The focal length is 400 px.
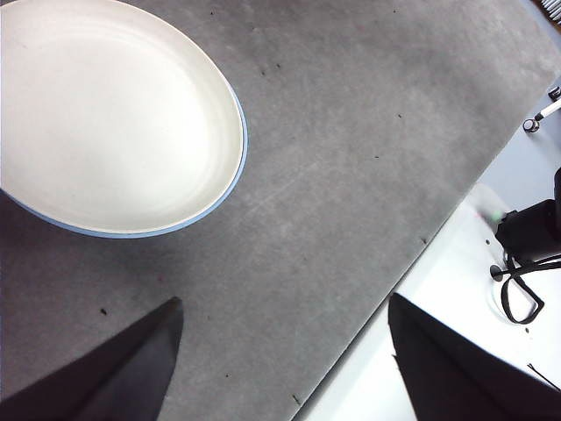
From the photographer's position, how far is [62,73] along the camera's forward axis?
0.943 ft

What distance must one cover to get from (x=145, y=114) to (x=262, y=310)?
0.19 m

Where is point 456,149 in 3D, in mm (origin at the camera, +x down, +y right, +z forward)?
(-80, 219, 518)

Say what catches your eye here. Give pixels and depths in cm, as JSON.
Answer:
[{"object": "pale floor", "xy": [456, 288], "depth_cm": 42.7}]

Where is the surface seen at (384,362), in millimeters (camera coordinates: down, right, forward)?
(136, 87, 358)

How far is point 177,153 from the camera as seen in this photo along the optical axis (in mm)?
321

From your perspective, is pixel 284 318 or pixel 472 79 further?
pixel 472 79

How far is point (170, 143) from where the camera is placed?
324mm

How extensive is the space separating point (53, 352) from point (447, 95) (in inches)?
21.20

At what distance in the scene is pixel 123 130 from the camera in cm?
31.0

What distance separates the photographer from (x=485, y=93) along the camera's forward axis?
0.60 m

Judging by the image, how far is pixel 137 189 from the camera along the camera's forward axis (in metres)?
0.30

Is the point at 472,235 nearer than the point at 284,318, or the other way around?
the point at 284,318

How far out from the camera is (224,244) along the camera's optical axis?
0.33 metres

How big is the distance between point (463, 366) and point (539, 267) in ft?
1.45

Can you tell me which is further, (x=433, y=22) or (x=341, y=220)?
(x=433, y=22)

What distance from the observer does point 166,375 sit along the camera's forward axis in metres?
0.11

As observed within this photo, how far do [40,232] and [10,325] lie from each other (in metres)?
0.06
